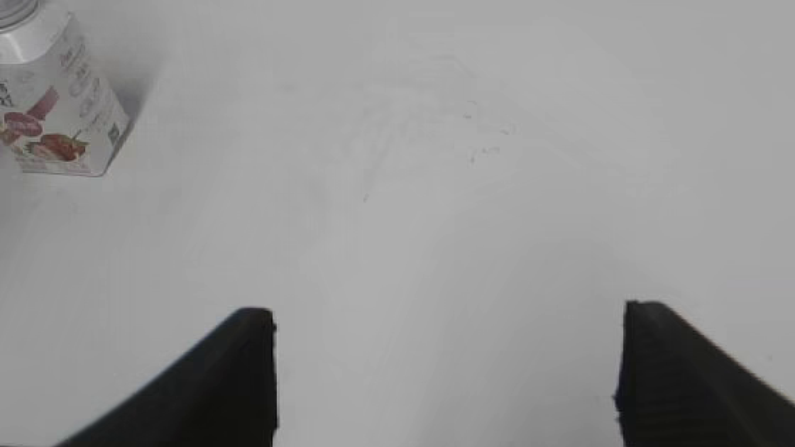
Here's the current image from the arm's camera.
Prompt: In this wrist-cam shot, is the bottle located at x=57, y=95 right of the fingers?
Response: no

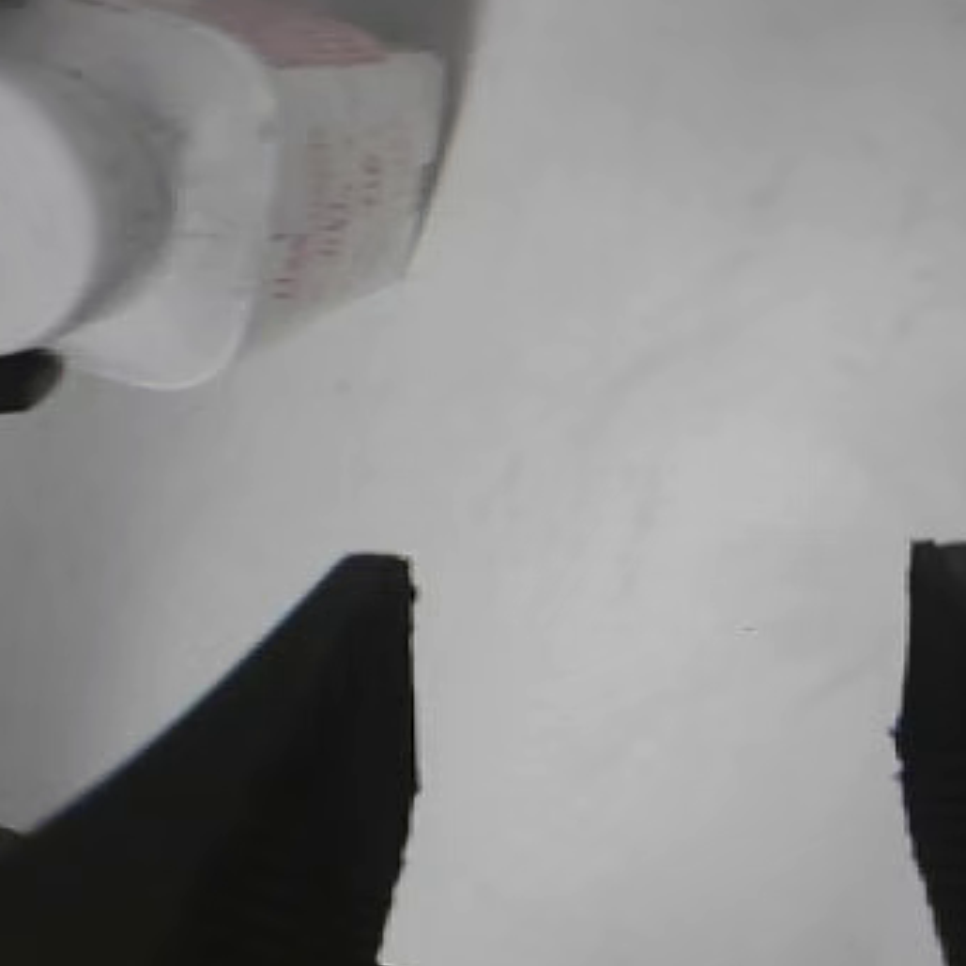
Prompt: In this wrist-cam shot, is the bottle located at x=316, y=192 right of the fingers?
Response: no

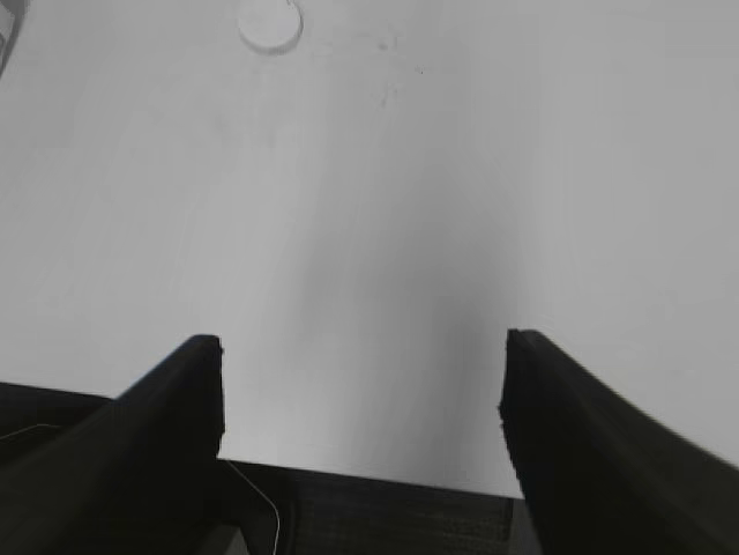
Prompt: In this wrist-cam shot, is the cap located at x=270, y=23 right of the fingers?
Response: no

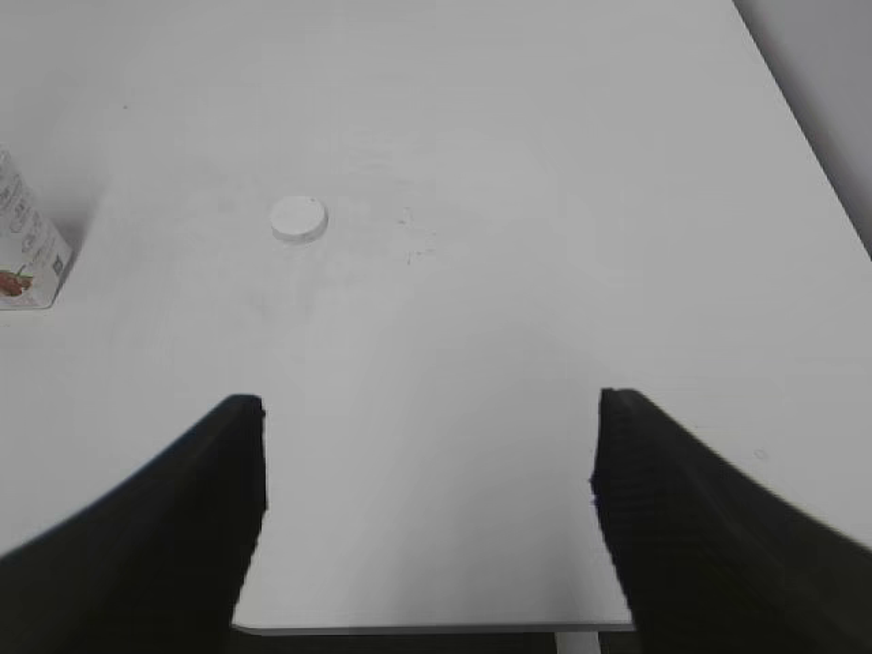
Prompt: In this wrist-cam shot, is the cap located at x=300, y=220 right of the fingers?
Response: no

